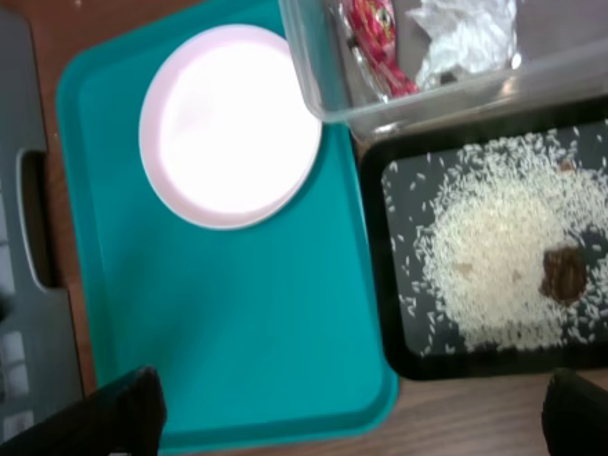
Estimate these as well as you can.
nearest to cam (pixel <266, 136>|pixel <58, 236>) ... pixel <266, 136>
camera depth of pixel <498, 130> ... 339 mm
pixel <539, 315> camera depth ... 330 mm
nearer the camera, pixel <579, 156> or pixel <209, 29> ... pixel <579, 156>
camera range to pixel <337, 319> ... 393 mm
